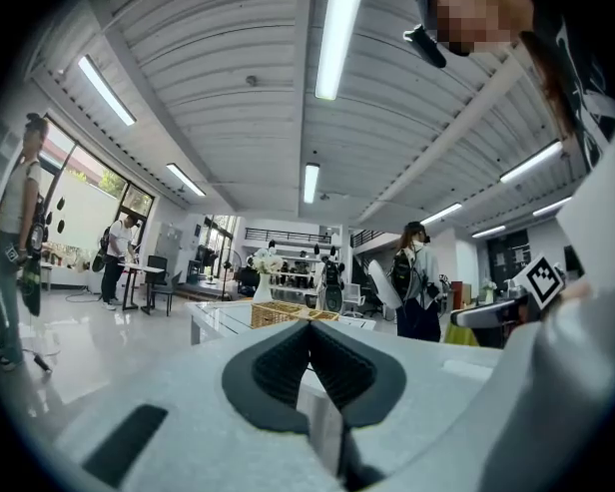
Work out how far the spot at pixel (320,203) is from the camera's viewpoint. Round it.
389 centimeters
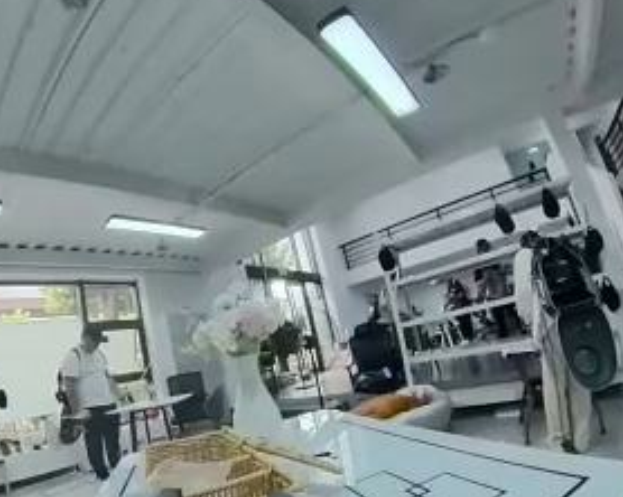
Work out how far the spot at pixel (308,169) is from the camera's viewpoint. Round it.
391 centimeters
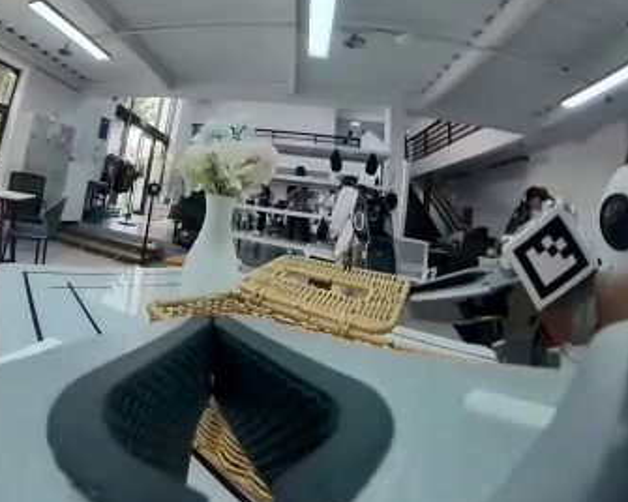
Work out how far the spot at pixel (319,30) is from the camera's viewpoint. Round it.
198 centimeters
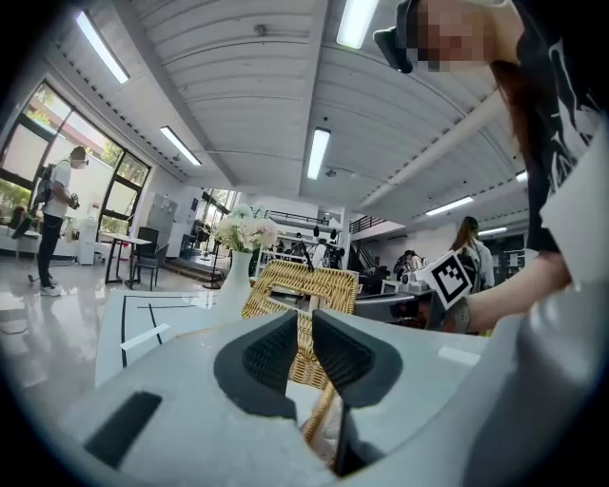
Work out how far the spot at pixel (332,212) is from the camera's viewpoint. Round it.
462 centimeters
